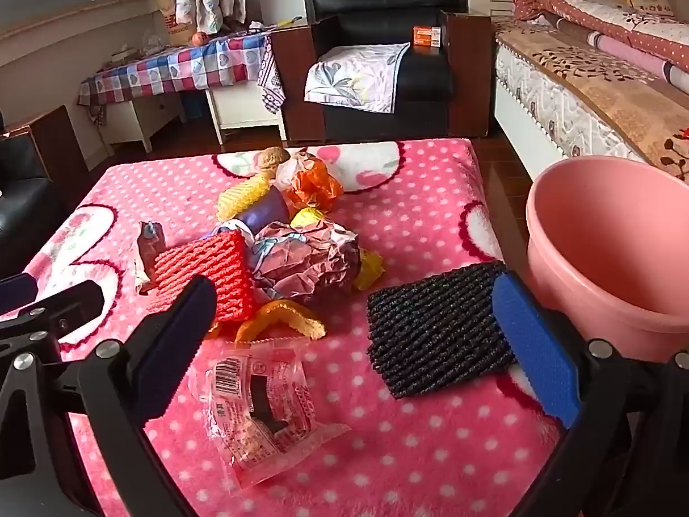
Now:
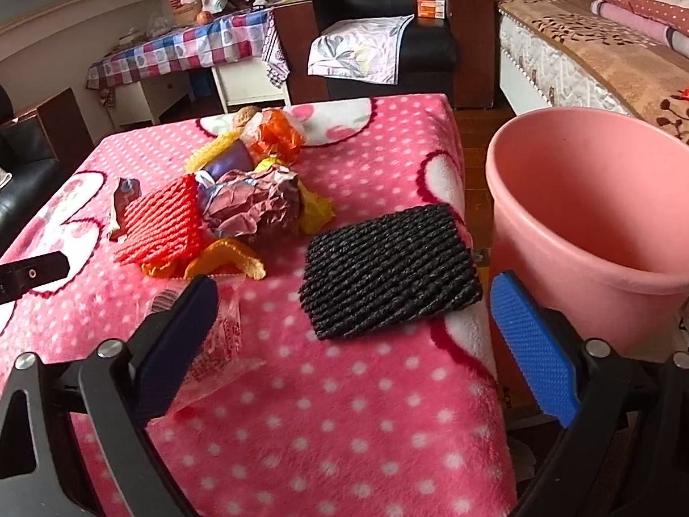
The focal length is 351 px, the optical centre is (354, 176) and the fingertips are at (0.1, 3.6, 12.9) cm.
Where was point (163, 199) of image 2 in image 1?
[205, 255]
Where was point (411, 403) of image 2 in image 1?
[489, 447]
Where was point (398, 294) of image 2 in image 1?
[470, 352]
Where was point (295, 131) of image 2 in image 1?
[334, 180]
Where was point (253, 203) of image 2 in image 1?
[311, 263]
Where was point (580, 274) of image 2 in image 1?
[607, 316]
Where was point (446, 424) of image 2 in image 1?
[524, 461]
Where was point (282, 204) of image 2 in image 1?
[343, 266]
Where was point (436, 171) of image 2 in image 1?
[477, 223]
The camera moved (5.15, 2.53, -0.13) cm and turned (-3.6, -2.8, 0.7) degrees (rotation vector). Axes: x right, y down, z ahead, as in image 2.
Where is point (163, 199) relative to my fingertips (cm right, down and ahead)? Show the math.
In image 1: (205, 255)
Lens distortion: too large to triangulate
Depth: about 23.8 cm
Right of the camera: about -14.6 cm
Down from the camera: about 1.8 cm
From the fingertips = (right, down, depth) - fingertips = (-14.6, 1.8, 23.8) - (0.1, 3.6, 12.9) = (-14.7, -1.8, 10.9) cm
Is that point where the fingertips would close? no
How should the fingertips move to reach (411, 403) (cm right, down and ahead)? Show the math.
In image 1: (489, 447)
Lens distortion: too large to triangulate
Depth: about 13.7 cm
Right of the camera: about 2.7 cm
Down from the camera: about 10.6 cm
From the fingertips = (right, down, depth) - fingertips = (2.7, 10.6, 13.7) - (0.1, 3.6, 12.9) = (2.6, 7.0, 0.8) cm
Is that point where the fingertips would close? no
